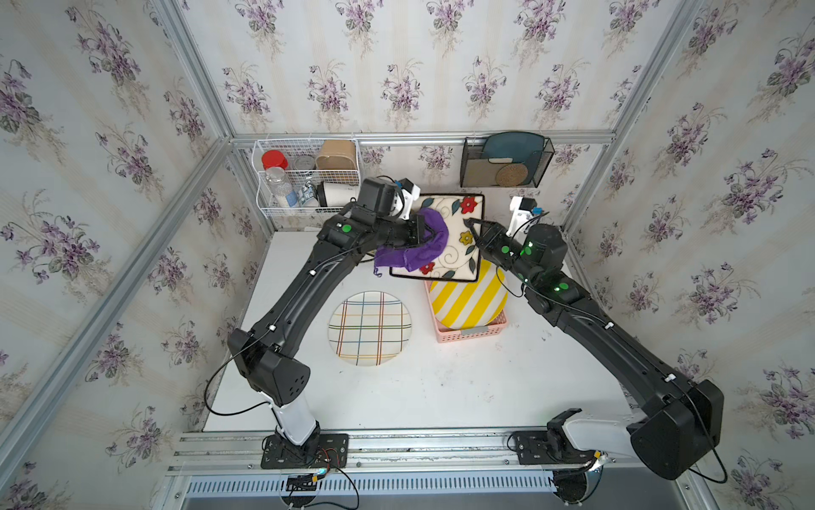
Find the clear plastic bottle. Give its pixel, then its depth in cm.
(275, 176), 86.8 cm
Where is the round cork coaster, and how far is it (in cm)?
(510, 174), 98.7 cm
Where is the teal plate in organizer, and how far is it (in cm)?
(526, 148), 97.3 cm
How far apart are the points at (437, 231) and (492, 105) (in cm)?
48.5
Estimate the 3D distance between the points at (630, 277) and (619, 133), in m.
0.44
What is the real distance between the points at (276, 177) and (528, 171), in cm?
76.0
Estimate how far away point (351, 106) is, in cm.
92.5
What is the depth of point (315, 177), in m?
0.95
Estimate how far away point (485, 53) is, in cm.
82.4
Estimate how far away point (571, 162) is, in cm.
106.1
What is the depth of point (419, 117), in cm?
95.3
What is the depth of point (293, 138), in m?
0.94
